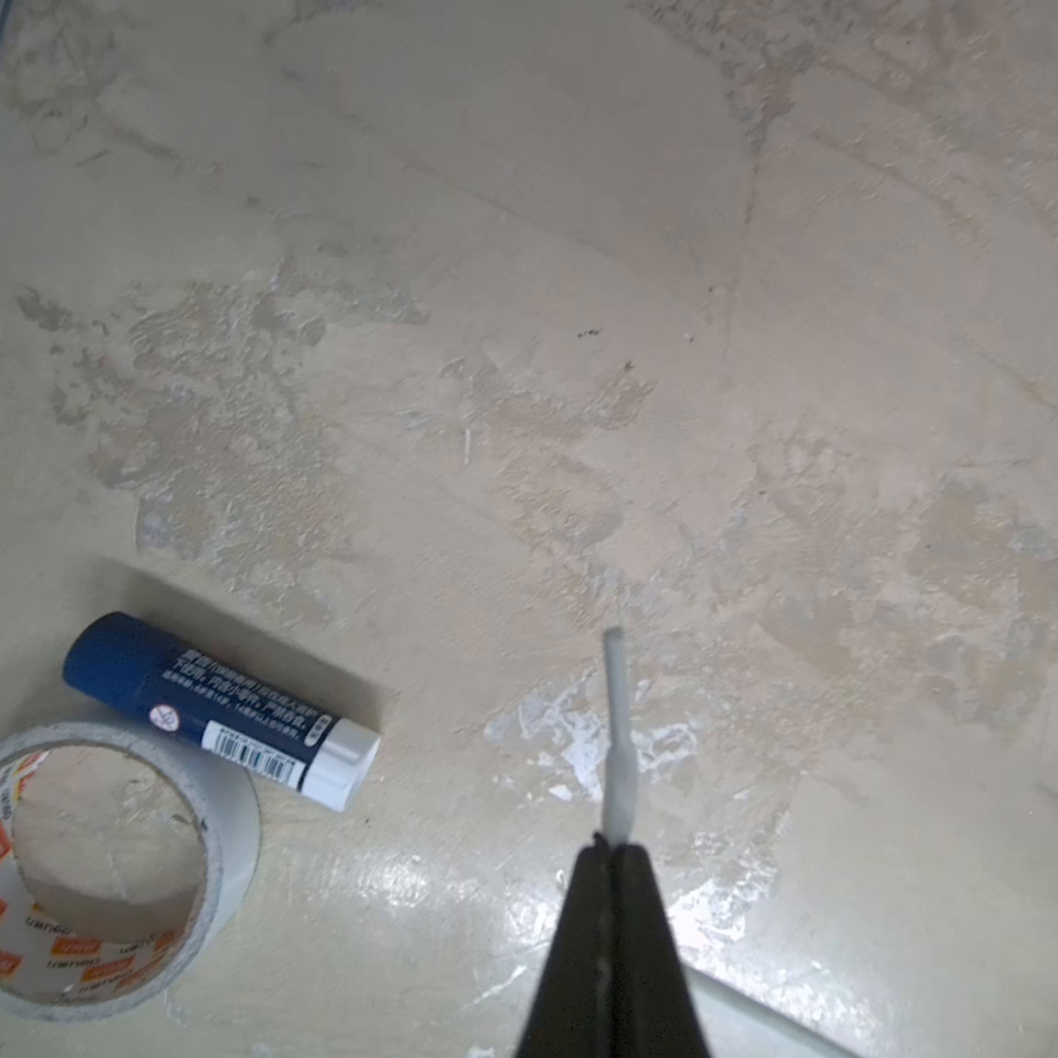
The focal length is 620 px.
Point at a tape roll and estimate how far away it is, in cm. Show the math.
Location: (39, 970)
Edge pixels: (20, 1014), (142, 726)
Span in pixels = √((142 − 20)² + (1014 − 726)²) = 313 px
Real span ≈ 9.3 cm
Distance = focal length × real span / span in pixels = 620 × 9.3 / 313 = 18.4 cm
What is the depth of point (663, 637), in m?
0.230
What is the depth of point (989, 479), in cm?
23.7
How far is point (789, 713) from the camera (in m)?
0.234
